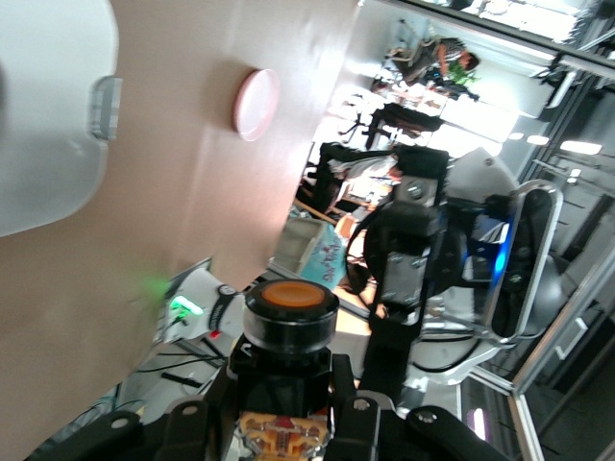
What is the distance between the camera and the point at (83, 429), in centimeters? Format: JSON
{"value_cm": 10.7}
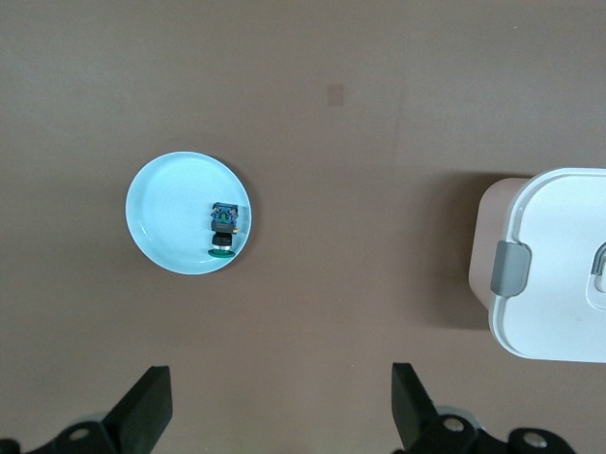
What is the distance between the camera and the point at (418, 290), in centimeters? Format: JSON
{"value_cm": 59.9}
